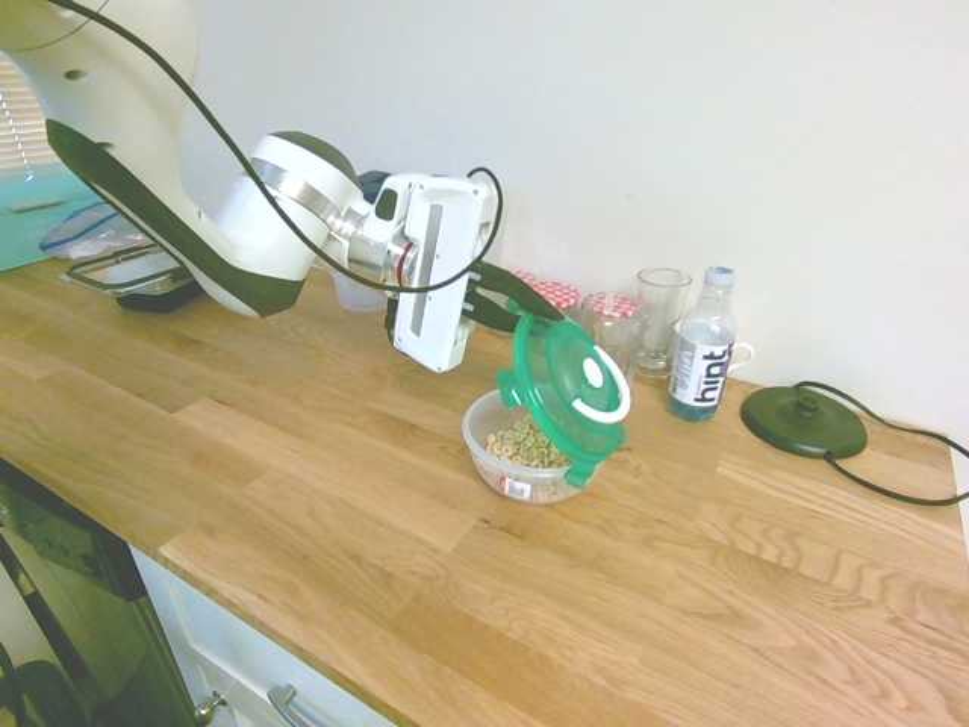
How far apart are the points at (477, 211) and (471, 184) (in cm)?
2.5
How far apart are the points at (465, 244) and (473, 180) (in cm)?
5.9
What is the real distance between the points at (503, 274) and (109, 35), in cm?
35.1
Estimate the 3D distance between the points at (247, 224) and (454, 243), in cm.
18.7
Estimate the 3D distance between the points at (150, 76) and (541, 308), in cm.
34.2
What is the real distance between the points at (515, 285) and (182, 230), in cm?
28.6
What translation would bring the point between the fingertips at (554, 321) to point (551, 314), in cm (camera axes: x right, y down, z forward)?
-0.4, -0.6, -1.3
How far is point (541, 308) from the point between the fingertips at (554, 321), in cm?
2.1
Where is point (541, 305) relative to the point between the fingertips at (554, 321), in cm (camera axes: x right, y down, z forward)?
-1.4, -1.5, -0.9
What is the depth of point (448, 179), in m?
0.550
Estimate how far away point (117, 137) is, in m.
0.372
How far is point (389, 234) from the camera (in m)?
0.583
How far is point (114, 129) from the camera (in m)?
0.368
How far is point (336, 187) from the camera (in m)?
0.562
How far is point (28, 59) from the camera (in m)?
0.326
